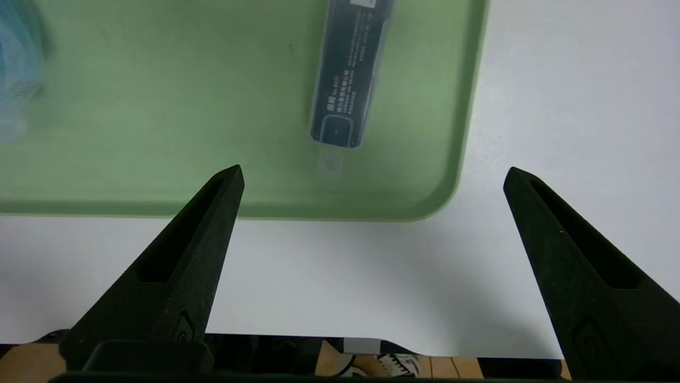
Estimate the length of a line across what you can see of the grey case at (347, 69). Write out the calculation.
True span ≈ 3.2 cm
Edge pixels: (321, 64), (375, 75)
Apparent span = √((375 - 321)² + (75 - 64)²) = 55 px
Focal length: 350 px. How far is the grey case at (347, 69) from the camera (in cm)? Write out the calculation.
Distance = focal length × true span / apparent span = 350 × 3.2 / 55 = 20.4 cm
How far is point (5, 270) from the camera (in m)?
0.302
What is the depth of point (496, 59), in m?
0.207
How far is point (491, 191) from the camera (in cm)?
24.9
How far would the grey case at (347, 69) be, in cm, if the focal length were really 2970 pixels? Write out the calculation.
Distance = focal length × true span / apparent span = 2970 × 3.2 / 55 = 172.8 cm
